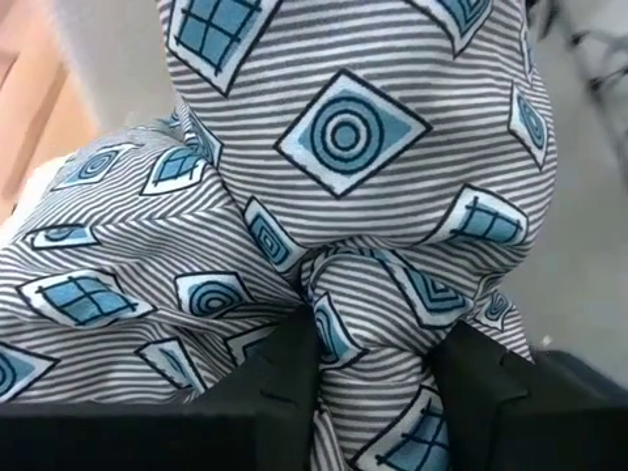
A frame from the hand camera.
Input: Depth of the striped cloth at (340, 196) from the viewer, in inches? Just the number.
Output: 3.1
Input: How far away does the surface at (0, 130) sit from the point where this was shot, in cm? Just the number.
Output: 36.1
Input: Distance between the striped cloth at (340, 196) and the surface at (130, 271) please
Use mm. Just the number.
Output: 51
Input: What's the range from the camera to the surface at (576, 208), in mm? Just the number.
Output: 1705
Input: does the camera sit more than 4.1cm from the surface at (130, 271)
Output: yep
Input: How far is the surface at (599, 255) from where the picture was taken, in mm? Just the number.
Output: 1615
